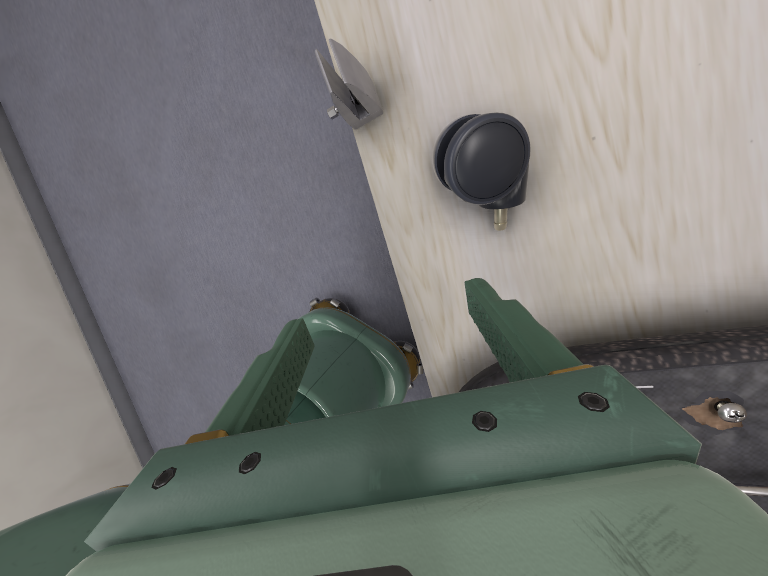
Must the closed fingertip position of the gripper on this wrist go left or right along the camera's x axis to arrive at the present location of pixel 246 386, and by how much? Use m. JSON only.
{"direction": "left", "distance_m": 0.054}

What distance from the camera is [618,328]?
24.2 centimetres

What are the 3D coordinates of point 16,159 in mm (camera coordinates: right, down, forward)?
(-2076, -726, 1534)

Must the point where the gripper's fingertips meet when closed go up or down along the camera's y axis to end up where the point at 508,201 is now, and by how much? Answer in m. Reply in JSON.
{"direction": "up", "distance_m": 0.084}

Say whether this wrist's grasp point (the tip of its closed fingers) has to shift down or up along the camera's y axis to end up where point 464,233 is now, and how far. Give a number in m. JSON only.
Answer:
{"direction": "up", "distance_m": 0.068}

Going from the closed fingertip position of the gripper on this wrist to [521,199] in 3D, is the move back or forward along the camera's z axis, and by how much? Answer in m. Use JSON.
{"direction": "forward", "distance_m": 0.065}

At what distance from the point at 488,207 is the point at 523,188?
0.093 feet

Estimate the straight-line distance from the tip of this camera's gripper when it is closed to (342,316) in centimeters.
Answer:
80.3

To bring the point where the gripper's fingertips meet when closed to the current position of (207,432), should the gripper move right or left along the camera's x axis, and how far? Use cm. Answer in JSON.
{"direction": "left", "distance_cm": 5.5}

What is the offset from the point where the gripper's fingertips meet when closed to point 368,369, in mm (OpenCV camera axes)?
(-47, 229, 662)

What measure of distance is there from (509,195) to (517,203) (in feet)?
0.035

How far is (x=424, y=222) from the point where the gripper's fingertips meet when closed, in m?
0.150

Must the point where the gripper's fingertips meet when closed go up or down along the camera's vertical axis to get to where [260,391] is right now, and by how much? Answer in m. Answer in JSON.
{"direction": "down", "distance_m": 0.024}

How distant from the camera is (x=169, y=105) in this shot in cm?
121.6

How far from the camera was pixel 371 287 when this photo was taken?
3.653 ft

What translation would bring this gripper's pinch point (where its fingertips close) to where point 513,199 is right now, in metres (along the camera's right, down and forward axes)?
(0.101, -0.085, 0.062)

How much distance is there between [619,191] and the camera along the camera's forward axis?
223 millimetres

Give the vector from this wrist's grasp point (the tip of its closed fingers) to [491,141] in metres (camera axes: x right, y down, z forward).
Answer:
(0.072, -0.114, 0.032)

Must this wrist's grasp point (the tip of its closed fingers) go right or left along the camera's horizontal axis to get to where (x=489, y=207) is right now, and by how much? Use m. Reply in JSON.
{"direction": "right", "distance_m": 0.086}
